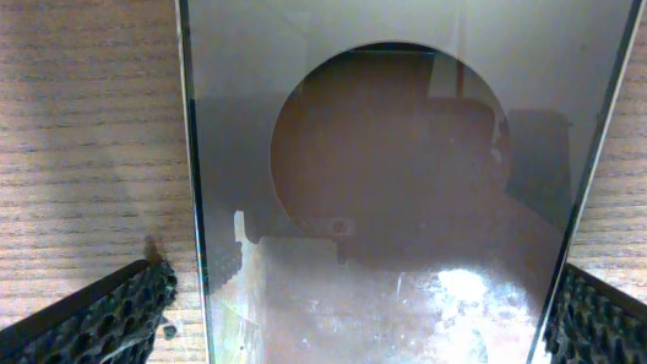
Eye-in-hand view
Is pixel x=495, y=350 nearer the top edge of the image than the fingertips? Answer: No.
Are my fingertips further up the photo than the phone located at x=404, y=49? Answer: No.
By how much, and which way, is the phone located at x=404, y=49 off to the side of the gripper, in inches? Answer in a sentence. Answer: The sideways correction needed to align the end effector with the phone located at x=404, y=49 is 0.4 inches to the right.
